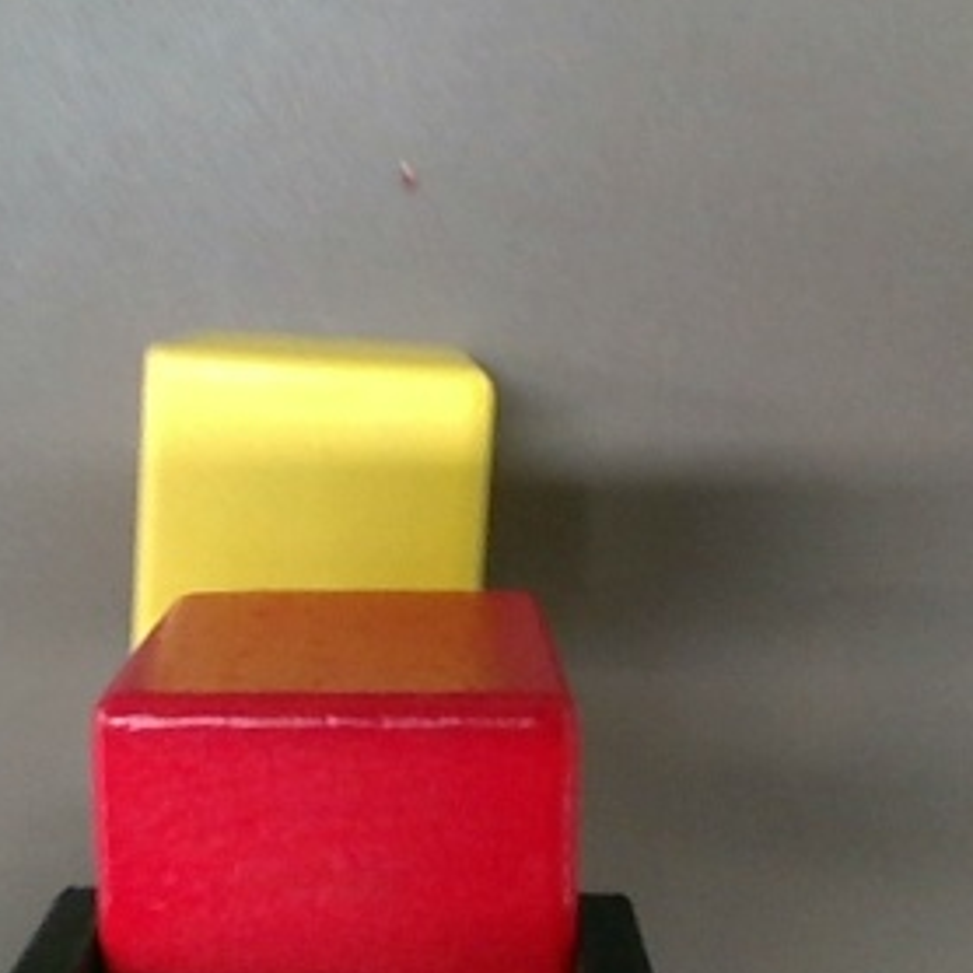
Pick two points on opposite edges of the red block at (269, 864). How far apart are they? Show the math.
Real span ≈ 4.8 cm
Edges: (99, 864), (572, 864)
Span in the image = 572 - 99 = 473 px
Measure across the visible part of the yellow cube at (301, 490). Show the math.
Real span ≈ 4.8 cm
Edges: (142, 484), (485, 499)
Span in the image = √((485 - 142)² + (499 - 484)²) = 343 px
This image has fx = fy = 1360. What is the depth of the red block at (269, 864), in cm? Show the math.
Depth = focal length × real span / span in the image = 1360 × 4.8 / 473 = 13.8 cm
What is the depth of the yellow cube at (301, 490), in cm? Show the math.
Depth = focal length × real span / span in the image = 1360 × 4.8 / 343 = 19.0 cm
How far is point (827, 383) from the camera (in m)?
0.242
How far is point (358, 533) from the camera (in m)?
0.194
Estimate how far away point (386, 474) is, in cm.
19.2
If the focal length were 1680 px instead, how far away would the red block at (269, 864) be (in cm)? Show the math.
Depth = focal length × real span / span in the image = 1680 × 4.8 / 473 = 17.0 cm
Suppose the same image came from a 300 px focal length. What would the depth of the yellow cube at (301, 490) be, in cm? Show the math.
Depth = focal length × real span / span in the image = 300 × 4.8 / 343 = 4.2 cm
